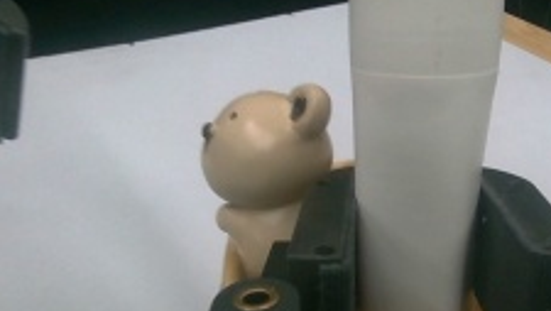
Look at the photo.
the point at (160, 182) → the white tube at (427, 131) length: 0.199m.
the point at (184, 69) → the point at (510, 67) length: 0.221m.
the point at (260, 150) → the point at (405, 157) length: 0.035m.
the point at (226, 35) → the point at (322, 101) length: 0.313m.
